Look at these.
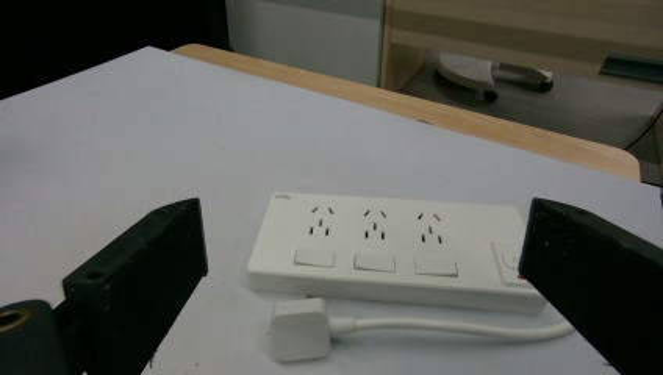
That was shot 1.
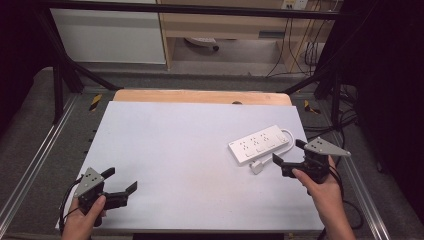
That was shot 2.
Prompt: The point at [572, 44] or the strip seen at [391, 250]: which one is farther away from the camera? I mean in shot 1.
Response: Seen from the camera, of the point at [572, 44] and the strip seen at [391, 250] the further one is the point at [572, 44].

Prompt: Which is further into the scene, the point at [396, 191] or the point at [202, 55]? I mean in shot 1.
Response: As for the point at [396, 191] and the point at [202, 55], the farther away is the point at [202, 55].

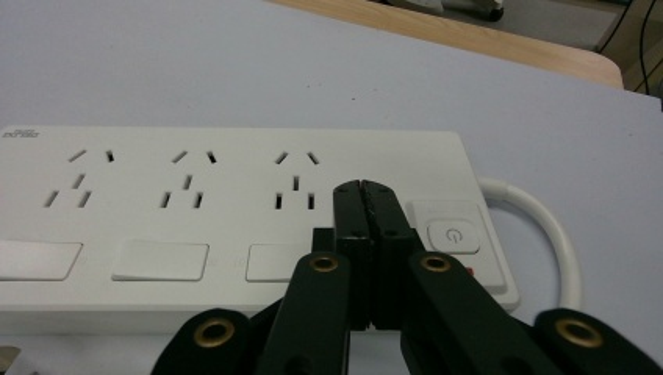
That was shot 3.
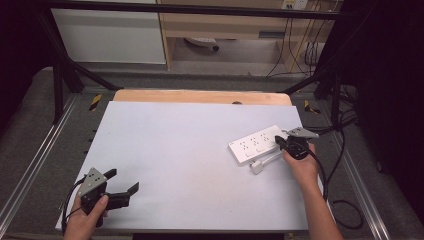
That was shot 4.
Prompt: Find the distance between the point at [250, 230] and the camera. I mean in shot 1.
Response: The camera is separated from the point at [250, 230] by 304 millimeters.

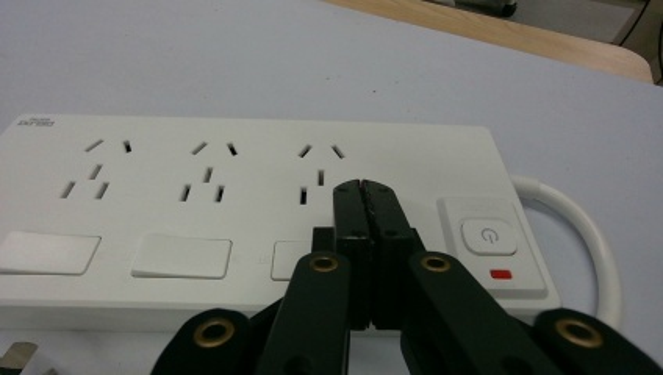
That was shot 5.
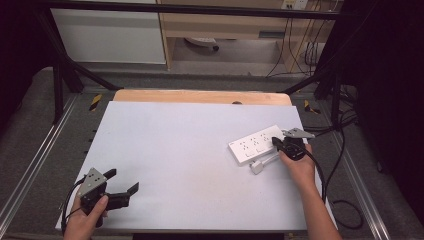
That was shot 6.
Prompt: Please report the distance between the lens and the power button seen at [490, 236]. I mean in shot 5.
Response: The power button seen at [490, 236] appears at a camera distance of 115 millimeters.

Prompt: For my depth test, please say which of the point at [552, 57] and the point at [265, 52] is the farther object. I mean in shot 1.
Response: Measured from the camera, the farther of the point at [552, 57] and the point at [265, 52] is the point at [265, 52].

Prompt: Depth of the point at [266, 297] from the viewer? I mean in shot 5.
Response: The point at [266, 297] is at a depth of 98 millimeters.

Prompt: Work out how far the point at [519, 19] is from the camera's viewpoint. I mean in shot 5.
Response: In camera coordinates, the point at [519, 19] has a depth of 1612 millimeters.

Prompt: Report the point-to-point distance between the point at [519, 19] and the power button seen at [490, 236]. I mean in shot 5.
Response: The distance separating the point at [519, 19] and the power button seen at [490, 236] is roughly 1906 millimeters.

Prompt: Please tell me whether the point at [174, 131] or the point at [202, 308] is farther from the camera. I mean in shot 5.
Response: Checking the point at [174, 131] against the point at [202, 308], the farther from the camera turns out to be the point at [174, 131].

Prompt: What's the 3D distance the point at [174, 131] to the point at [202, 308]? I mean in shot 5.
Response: As the crow flies, the point at [174, 131] to the point at [202, 308] is 80 millimeters.

